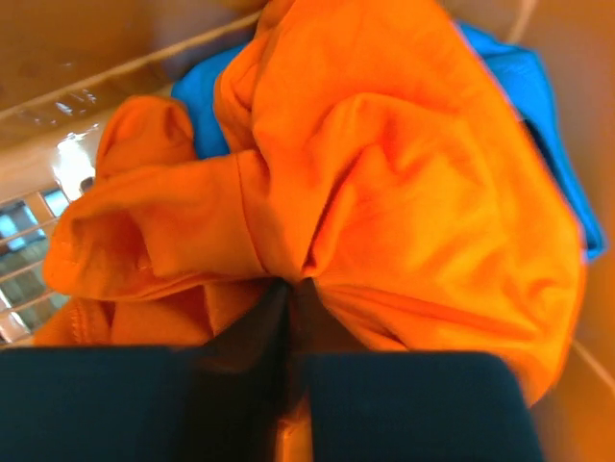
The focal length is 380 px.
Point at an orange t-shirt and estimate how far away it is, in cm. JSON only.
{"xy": [384, 192], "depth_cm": 12.1}
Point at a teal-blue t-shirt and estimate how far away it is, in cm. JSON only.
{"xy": [538, 107], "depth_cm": 12.8}
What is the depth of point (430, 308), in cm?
12.1
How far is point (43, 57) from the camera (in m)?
0.114
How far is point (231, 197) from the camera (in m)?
0.123
